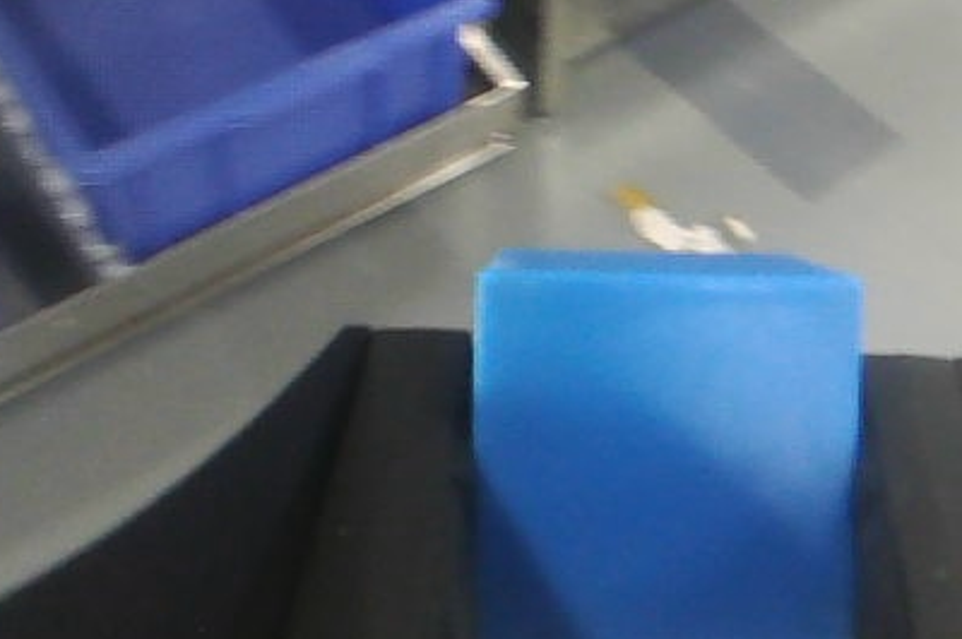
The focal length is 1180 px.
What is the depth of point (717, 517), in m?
0.119
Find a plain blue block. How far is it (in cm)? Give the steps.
Pixel: (669, 397)
Edge pixels: (477, 456), (854, 456)
Span in pixels = 854 - 477 = 377 px
Actual span ≈ 3.7 cm
Depth = focal length × actual span / span in pixels = 1180 × 3.7 / 377 = 11.6 cm
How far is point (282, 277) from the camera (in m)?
1.217
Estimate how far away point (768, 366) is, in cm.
11.4
